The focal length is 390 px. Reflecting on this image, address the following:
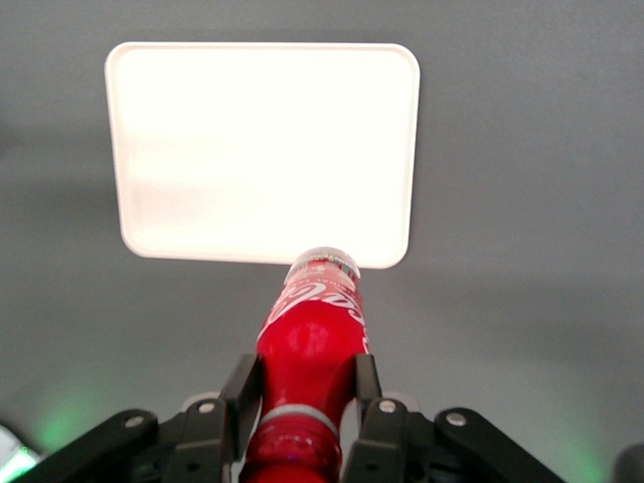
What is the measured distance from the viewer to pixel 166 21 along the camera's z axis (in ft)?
1.536

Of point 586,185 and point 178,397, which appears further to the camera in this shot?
point 178,397

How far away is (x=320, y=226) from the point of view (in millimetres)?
512

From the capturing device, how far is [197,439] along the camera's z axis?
0.094 meters

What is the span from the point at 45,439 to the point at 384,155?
0.698 metres

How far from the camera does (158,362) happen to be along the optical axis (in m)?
0.579

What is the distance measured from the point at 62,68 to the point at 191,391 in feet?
1.567

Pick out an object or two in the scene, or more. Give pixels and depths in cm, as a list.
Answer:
- bottle (314, 343): 15.5 cm
- pale pink-beige tray (263, 151): 49.5 cm

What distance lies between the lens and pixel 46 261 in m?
0.552

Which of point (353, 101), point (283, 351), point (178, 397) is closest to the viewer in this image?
point (283, 351)

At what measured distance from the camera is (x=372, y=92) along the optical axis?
1.536 feet

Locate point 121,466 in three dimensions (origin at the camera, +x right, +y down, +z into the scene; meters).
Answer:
(-0.051, 0.056, 0.095)

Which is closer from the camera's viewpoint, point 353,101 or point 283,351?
point 283,351

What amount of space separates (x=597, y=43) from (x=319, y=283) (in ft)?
1.524

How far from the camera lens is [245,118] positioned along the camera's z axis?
19.16 inches

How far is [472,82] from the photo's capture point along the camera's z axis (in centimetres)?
45.9

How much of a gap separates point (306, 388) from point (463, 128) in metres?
0.422

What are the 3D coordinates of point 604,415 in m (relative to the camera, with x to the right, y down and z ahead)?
(0.396, 0.248, 0.549)
